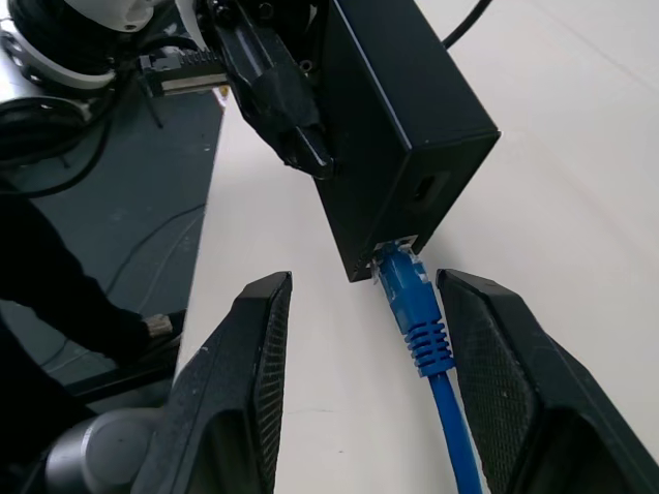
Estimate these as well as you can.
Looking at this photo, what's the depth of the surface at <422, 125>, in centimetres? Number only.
8.1
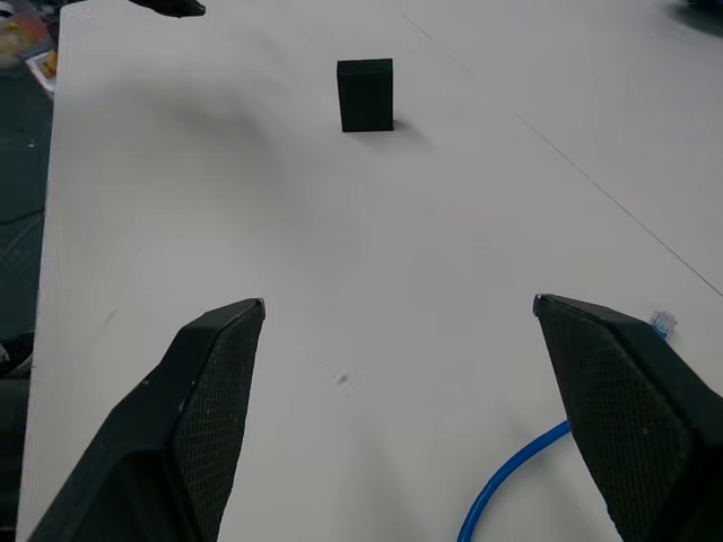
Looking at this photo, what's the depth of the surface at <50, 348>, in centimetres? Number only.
25.6
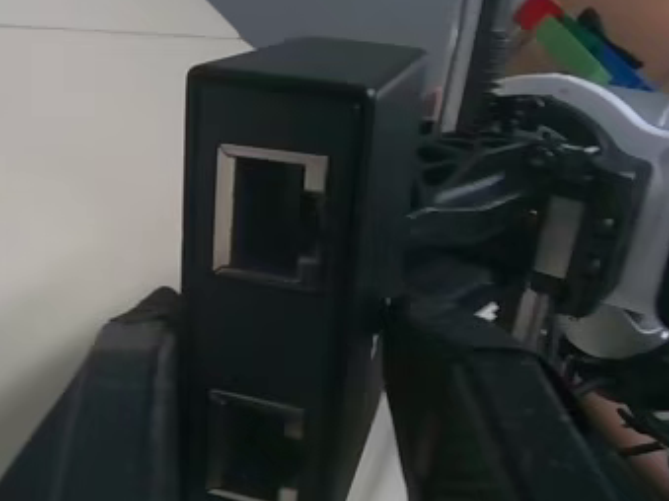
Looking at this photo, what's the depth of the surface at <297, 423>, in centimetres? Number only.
8.9
